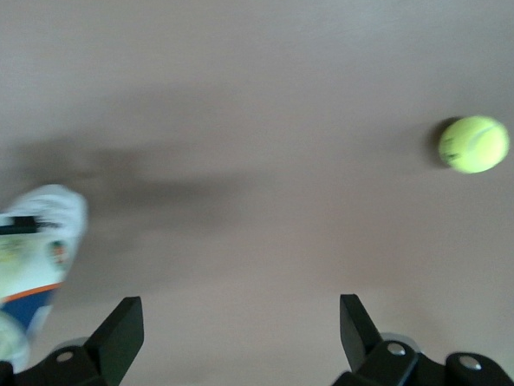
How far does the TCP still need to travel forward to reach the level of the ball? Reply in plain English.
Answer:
About 23.0 centimeters.
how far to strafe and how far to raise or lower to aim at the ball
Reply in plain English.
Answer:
Go 25.9 centimeters to the right and 7.3 centimeters up.
